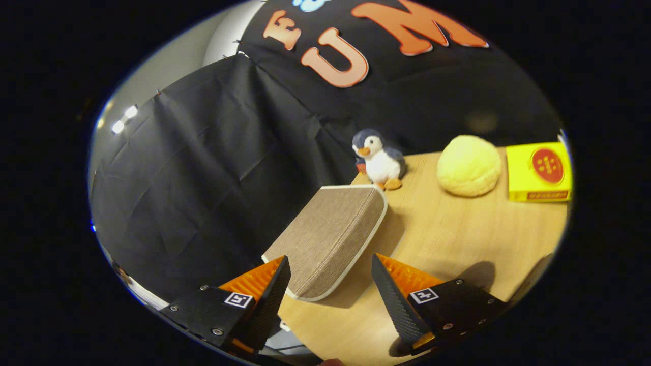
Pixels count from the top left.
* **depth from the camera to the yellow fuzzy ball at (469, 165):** 26.3cm.
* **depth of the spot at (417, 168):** 49.5cm.
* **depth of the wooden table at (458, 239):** 24.1cm.
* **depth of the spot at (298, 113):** 86.2cm.
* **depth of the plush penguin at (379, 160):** 52.4cm.
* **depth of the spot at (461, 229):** 25.1cm.
